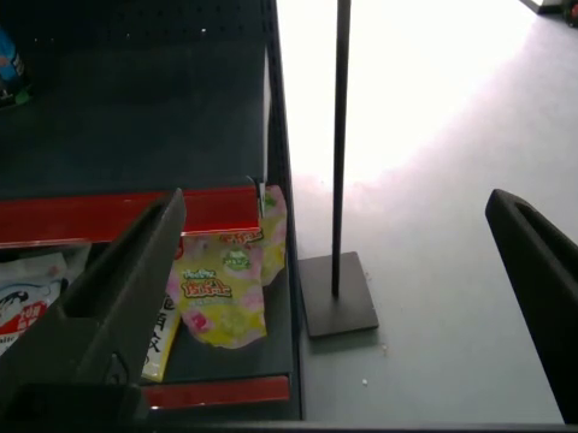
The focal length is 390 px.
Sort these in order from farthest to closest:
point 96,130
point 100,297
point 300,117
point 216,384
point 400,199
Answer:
point 300,117
point 400,199
point 216,384
point 96,130
point 100,297

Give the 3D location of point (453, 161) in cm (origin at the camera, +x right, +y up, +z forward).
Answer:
(68.1, 22.7, 161.6)

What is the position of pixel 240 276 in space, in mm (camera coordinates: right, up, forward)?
(-69, -85, 565)

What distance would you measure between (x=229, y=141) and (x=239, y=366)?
42.0 centimetres

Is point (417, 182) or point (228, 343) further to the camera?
point (417, 182)

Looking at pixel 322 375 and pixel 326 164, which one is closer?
pixel 322 375

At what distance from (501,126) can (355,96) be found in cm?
67.8

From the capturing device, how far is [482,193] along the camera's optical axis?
4.894 feet

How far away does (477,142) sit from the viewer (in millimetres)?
1681

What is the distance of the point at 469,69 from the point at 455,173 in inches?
31.27

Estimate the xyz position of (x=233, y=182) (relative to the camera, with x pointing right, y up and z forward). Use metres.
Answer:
(-0.044, 0.027, 0.317)

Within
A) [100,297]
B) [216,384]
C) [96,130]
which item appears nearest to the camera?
[100,297]

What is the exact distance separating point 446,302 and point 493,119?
3.281ft

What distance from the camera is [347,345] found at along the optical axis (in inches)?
45.48

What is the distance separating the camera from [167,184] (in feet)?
1.047

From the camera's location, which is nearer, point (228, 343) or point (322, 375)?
point (228, 343)

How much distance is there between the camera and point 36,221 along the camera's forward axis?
1.057 ft

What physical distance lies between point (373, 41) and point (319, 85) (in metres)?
0.517

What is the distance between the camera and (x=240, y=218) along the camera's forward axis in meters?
0.324

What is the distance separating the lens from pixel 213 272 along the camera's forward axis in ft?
1.876

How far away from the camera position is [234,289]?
0.577 metres

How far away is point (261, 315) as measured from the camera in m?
0.625

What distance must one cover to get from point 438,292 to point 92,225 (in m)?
1.141
